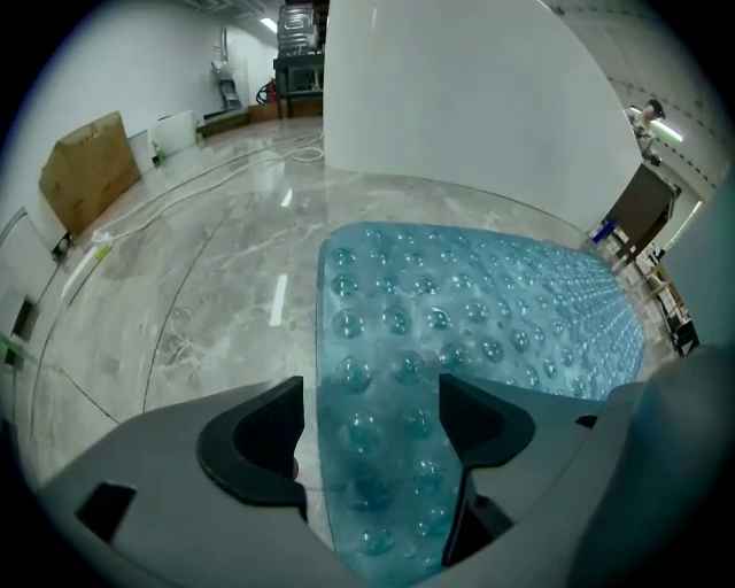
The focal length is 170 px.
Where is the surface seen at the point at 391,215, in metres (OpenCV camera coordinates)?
(0.028, -0.124, 0.262)

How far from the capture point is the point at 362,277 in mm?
181

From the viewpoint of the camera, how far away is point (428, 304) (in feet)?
0.561

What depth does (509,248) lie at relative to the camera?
25.5 centimetres

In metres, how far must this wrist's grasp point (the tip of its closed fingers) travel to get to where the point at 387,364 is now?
0.025

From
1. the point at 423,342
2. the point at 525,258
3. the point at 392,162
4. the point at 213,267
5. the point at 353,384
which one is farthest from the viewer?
the point at 392,162

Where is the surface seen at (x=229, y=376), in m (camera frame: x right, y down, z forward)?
(-0.119, 0.069, 0.111)

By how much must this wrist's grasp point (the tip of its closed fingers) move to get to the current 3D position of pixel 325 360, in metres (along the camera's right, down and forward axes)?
(-0.046, 0.000, 0.021)

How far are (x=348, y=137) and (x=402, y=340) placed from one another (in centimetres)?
41.9

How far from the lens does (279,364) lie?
0.410 ft

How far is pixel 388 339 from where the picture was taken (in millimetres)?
147

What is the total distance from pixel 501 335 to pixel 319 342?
18.1 cm

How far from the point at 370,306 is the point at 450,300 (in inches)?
3.41

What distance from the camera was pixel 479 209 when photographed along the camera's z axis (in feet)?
1.094

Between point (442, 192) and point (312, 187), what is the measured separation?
28.4cm

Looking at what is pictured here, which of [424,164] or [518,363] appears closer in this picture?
[518,363]

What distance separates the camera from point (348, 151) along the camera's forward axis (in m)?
0.326

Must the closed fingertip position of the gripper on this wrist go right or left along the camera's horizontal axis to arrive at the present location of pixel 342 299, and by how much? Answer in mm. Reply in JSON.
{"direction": "left", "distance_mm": 37}

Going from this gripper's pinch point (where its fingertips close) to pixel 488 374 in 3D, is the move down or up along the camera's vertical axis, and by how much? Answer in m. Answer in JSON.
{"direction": "down", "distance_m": 0.022}

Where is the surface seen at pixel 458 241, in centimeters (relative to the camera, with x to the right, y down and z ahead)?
(12.7, -7.7, 23.9)

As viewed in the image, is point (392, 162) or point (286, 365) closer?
point (286, 365)

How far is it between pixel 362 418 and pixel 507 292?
0.221 m

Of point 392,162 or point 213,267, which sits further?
point 392,162

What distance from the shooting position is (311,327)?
0.480 ft

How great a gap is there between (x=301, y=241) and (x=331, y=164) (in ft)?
0.986

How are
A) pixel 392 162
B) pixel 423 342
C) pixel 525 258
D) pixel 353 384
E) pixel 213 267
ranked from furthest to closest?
1. pixel 392 162
2. pixel 525 258
3. pixel 213 267
4. pixel 423 342
5. pixel 353 384

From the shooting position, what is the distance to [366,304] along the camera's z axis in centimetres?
16.4
